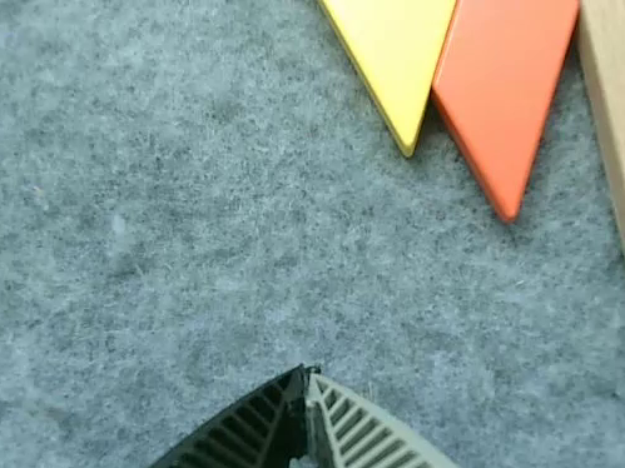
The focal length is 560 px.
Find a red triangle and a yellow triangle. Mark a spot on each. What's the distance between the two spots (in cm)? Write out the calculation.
Red triangle: pixel (504, 50), depth ≈ 12.1 cm
Yellow triangle: pixel (392, 38), depth ≈ 12.5 cm
Gap across the image ≈ 2.4 cm
Depth gap = 12.5 - 12.1 = 0.4 cm
Distance = √(gap across the image² + depth gap²) = √(2.4² + 0.4²) = 2.4 cm
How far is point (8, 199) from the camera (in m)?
0.15
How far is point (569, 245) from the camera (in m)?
0.13
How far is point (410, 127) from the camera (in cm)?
12.4
